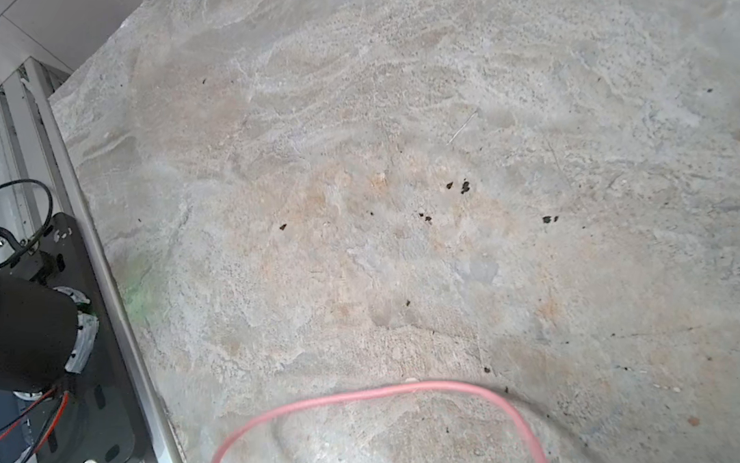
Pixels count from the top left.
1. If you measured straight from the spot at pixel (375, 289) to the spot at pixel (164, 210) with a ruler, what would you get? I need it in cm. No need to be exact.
About 18 cm.
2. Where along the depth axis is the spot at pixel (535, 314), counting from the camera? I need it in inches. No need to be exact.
The camera is 8 in from the spot at pixel (535, 314).
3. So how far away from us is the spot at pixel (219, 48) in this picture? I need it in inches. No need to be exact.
15 in.
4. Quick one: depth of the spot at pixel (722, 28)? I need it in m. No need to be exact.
I'd say 0.24 m.
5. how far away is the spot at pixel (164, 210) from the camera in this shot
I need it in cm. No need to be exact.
33 cm or so.
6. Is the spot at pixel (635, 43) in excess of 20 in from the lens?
No
